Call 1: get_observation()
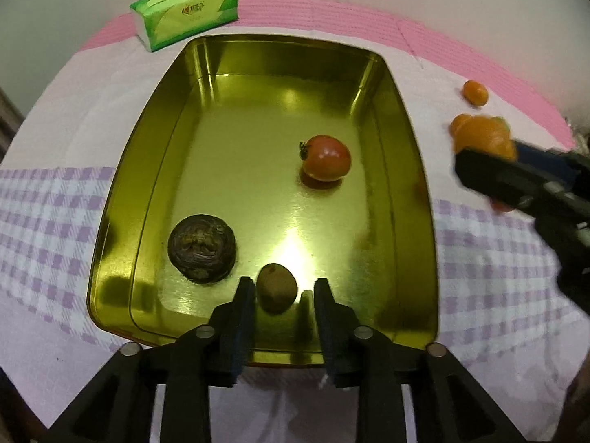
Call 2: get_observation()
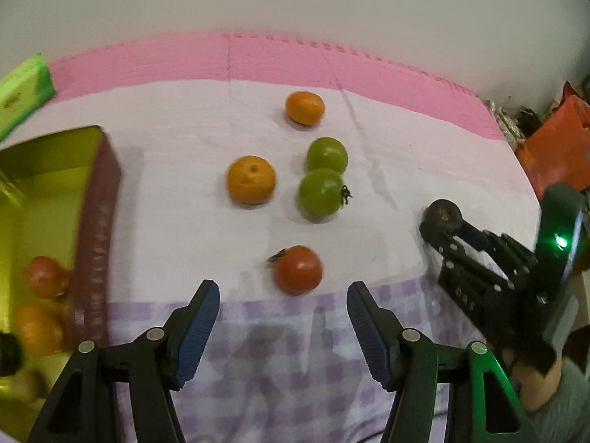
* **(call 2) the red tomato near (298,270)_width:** 3.3 cm.
